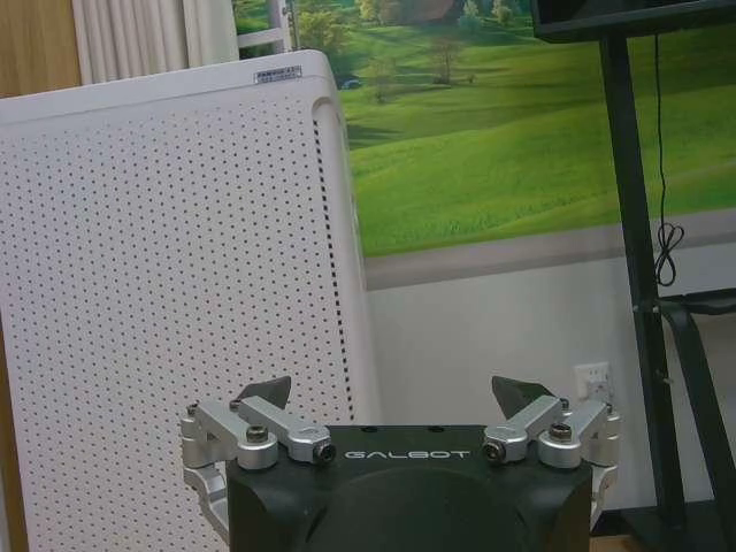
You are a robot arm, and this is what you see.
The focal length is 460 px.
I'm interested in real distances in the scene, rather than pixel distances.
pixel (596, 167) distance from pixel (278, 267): 34.6 in
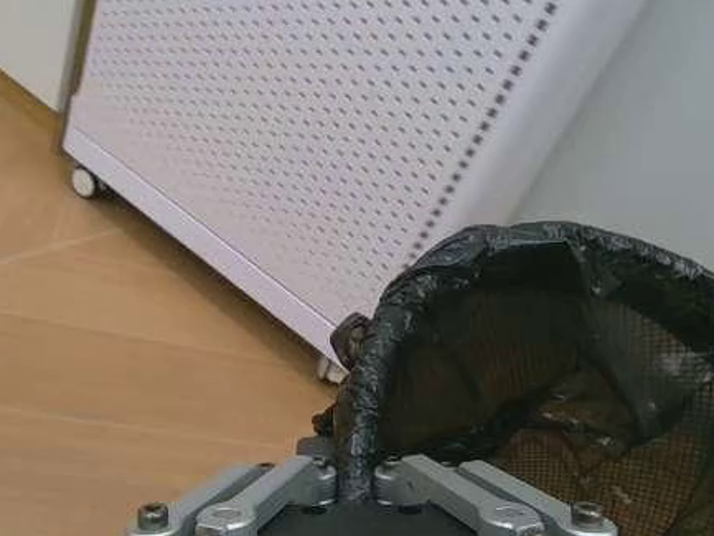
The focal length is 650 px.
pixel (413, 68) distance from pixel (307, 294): 11.2 in
